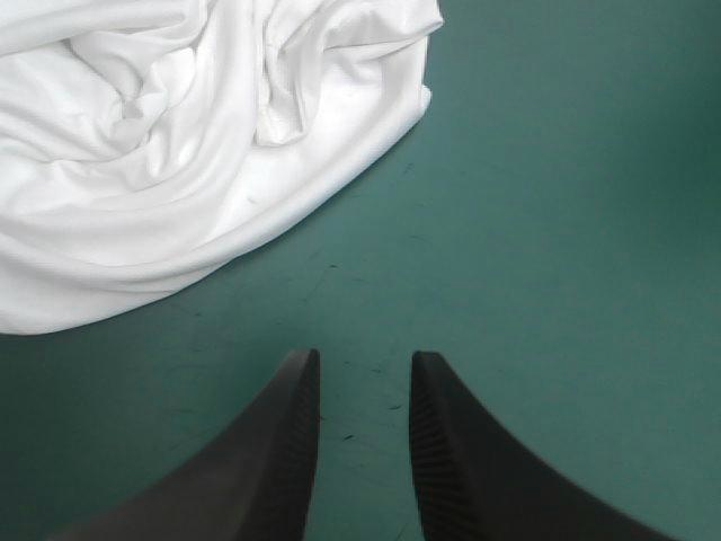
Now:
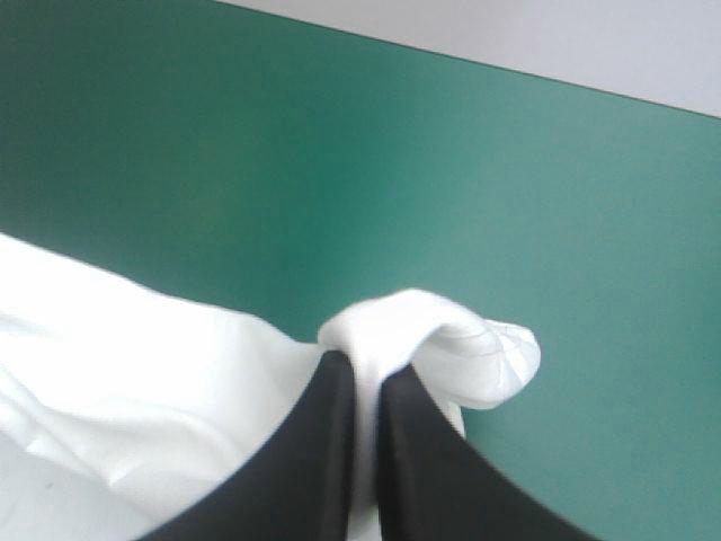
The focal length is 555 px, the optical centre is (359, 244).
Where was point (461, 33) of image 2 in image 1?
out of view
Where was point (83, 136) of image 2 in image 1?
out of view
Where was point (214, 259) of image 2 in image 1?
out of view
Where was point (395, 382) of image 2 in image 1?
on the gripper
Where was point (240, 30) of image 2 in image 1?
out of view
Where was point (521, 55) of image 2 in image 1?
out of view
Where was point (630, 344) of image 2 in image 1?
[631, 46]
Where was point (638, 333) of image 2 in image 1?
[640, 37]
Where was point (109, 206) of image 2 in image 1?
out of view
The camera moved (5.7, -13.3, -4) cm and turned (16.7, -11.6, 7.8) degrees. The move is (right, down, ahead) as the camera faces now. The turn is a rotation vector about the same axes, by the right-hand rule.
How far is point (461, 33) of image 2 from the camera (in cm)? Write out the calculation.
Same point in image 1: out of view, so can't triangulate
Estimated depth ≈ 57.0 cm
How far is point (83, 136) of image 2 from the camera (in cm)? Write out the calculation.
Same point in image 1: out of view, so can't triangulate
Estimated depth ≈ 56.5 cm
